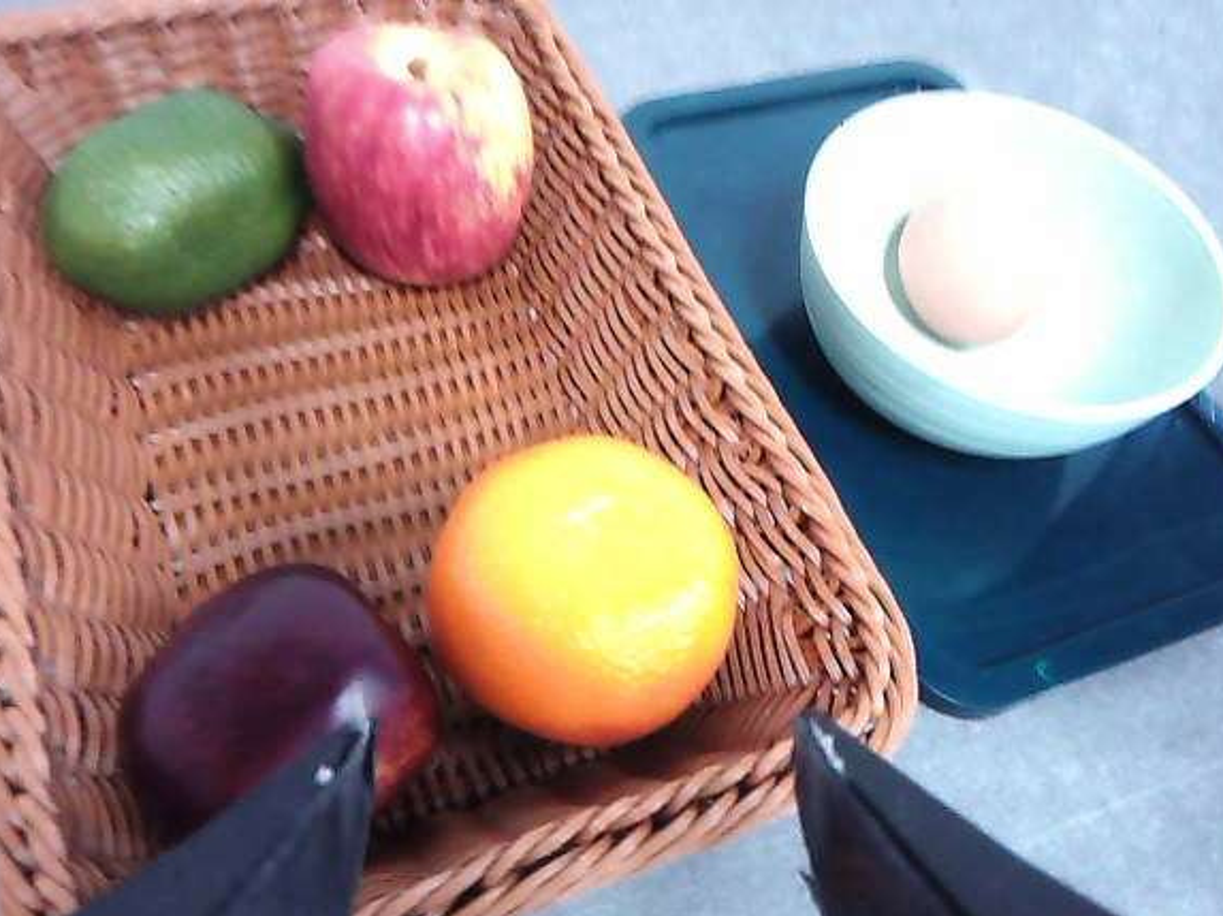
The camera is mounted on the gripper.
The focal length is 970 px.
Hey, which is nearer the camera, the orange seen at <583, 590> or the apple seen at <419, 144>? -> the orange
